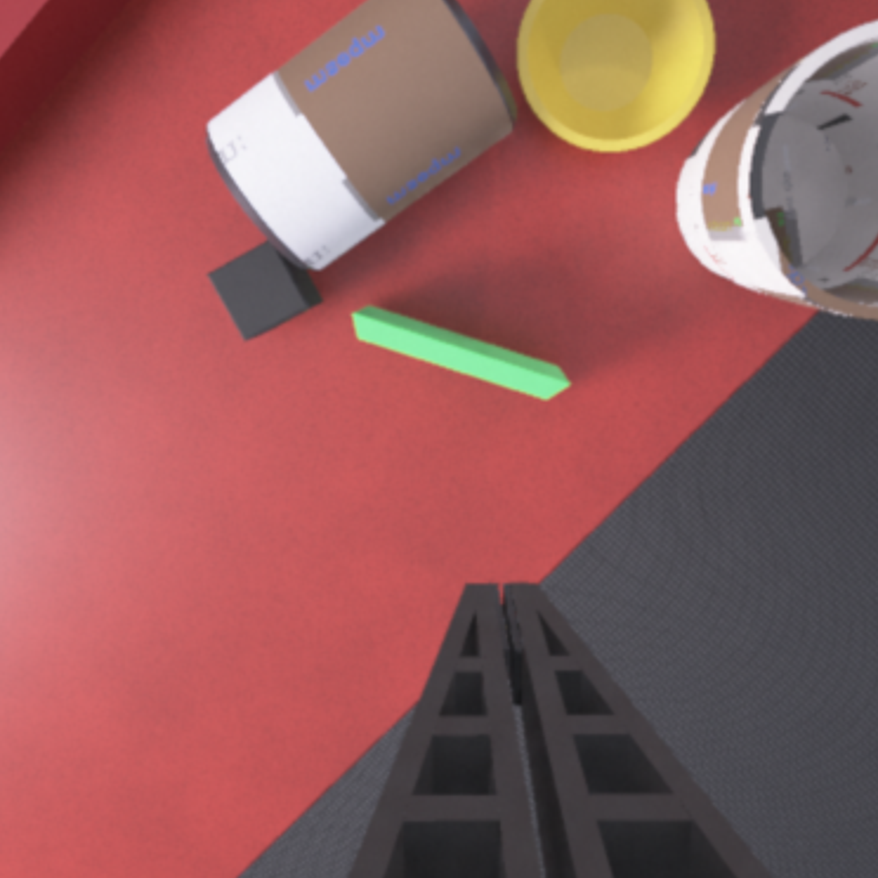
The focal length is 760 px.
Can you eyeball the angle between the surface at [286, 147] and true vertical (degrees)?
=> 85
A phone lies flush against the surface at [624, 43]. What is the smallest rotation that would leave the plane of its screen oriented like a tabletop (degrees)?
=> 0
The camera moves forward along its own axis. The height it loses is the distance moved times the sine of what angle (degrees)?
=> 75
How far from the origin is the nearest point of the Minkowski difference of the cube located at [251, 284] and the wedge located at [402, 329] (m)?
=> 0.02
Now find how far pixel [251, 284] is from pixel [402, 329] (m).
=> 0.07
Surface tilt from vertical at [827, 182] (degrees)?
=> 90
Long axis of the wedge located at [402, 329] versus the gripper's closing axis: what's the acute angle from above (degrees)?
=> 18
